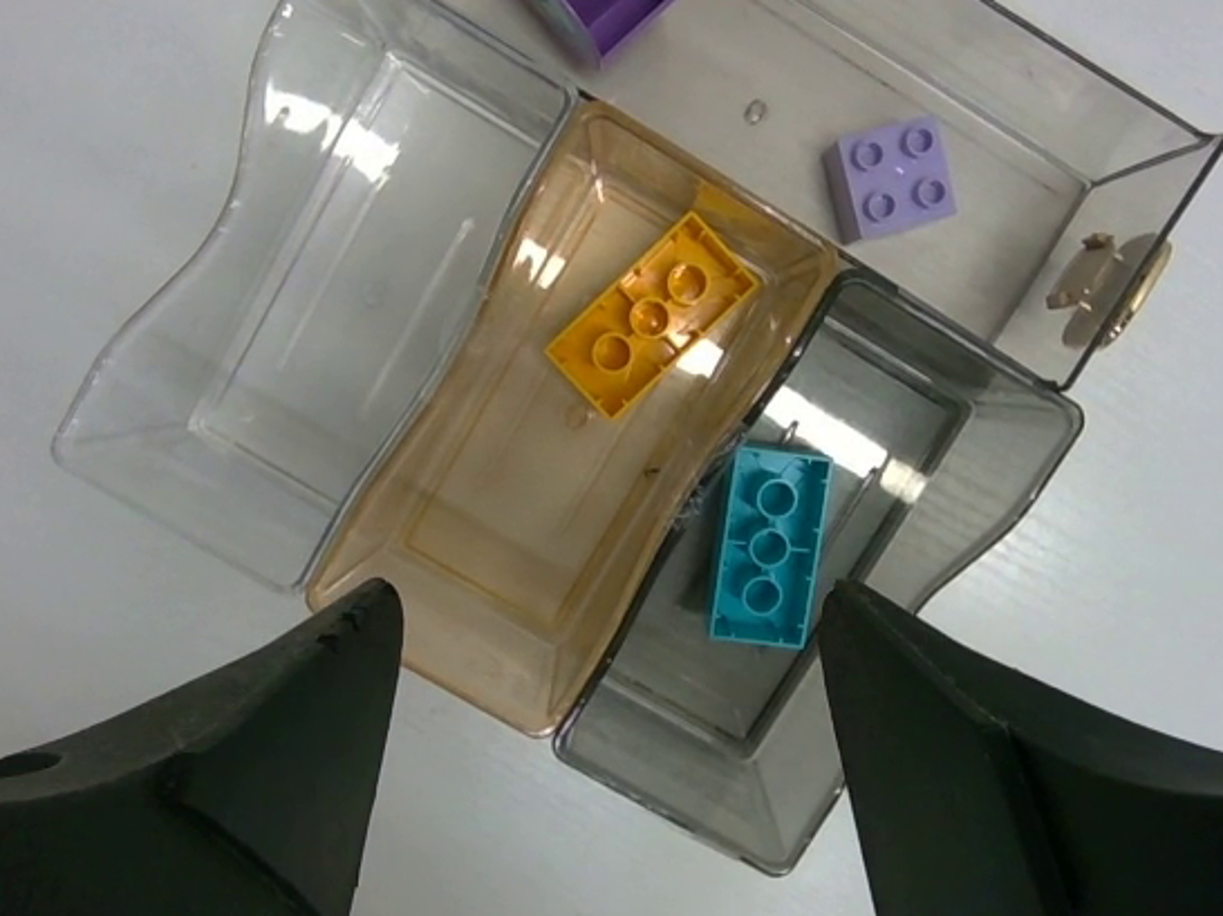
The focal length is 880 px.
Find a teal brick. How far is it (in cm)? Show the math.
Position in the image: (767, 547)
Endpoints: (752, 644), (784, 447)
Size in the image = √((784 - 752)² + (644 - 447)²) = 200 px
Physical size ≈ 6.5 cm
Depth = focal length × physical size / size in the image = 880 × 6.5 / 200 = 28.6 cm
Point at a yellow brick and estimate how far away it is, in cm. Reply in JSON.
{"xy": [650, 316], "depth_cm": 28.1}
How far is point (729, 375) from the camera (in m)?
0.28
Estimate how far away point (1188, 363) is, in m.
0.30
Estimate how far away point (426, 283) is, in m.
0.29
